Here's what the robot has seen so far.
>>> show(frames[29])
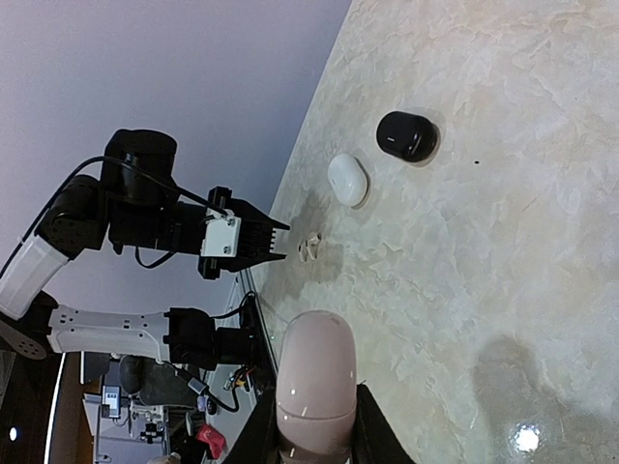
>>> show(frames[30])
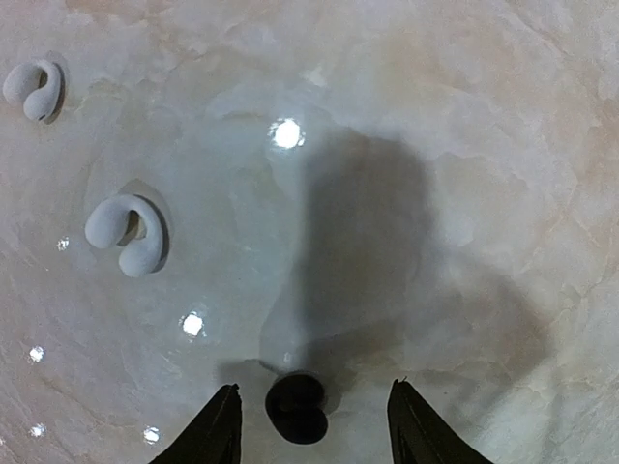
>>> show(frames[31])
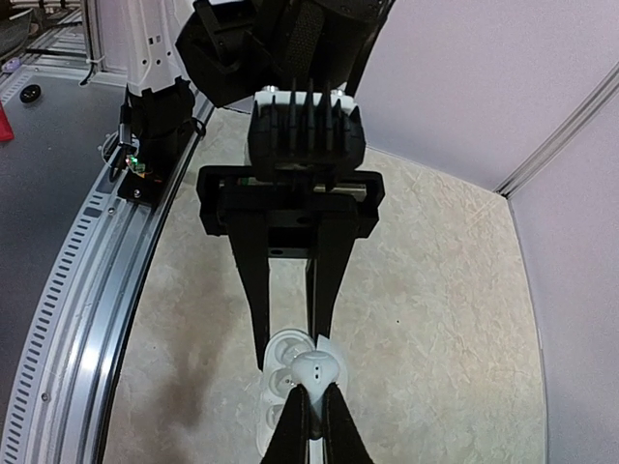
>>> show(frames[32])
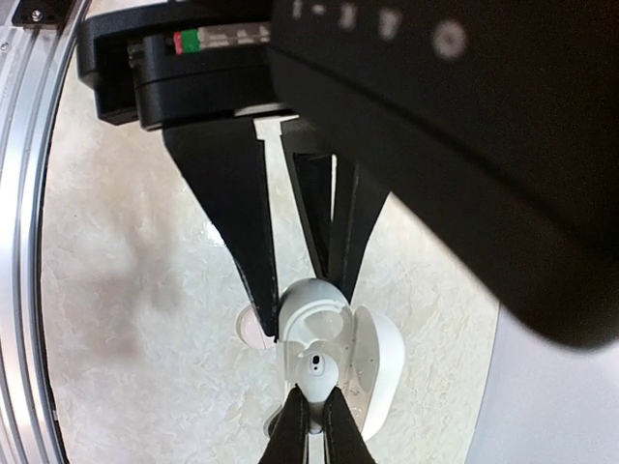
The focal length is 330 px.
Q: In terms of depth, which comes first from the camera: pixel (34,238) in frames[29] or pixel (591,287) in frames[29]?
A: pixel (591,287) in frames[29]
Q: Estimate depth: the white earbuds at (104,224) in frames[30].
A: 9.1cm
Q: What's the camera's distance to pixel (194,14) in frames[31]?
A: 20.5cm
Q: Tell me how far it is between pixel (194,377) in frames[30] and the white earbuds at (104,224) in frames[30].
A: 6.5cm
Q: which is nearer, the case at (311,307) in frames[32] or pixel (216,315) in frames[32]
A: the case at (311,307) in frames[32]
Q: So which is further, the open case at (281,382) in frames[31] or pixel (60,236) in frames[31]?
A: pixel (60,236) in frames[31]
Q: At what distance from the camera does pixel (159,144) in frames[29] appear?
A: 29.7cm
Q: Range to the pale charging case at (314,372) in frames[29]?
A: 7.1cm
